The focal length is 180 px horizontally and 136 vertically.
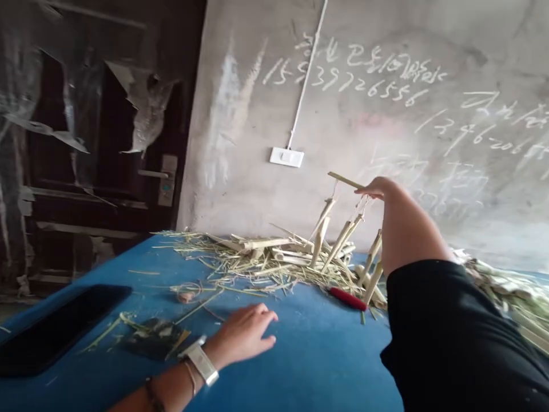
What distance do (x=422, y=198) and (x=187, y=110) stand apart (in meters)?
1.169

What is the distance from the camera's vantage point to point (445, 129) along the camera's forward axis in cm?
68.6

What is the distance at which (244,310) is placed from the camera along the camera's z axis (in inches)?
12.27

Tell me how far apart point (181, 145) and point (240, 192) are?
0.425 m

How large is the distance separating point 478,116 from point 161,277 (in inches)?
50.21

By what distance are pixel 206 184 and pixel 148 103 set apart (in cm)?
46.8

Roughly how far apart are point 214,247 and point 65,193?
0.900m

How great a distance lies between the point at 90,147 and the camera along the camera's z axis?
798mm

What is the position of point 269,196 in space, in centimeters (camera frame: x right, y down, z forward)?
(-2.1, -5.2, 74.0)

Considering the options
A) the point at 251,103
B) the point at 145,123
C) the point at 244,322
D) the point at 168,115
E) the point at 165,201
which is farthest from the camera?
the point at 165,201

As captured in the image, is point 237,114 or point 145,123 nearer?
point 237,114

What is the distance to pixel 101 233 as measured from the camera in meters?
0.898

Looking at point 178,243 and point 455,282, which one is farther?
point 178,243

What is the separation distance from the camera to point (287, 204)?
75.6 cm

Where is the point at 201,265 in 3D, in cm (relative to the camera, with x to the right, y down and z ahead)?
(-20.6, 22.4, 50.7)

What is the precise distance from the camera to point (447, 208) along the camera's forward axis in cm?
81.1

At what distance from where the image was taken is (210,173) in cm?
68.5

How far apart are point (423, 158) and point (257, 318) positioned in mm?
916

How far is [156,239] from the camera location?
632 mm

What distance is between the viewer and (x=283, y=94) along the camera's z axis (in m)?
0.614

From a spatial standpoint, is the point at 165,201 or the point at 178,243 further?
the point at 165,201

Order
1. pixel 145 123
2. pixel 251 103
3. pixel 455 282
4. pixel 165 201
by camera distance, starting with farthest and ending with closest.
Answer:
pixel 165 201 > pixel 145 123 > pixel 251 103 > pixel 455 282

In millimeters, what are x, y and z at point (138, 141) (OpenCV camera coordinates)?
(-502, -314, 669)
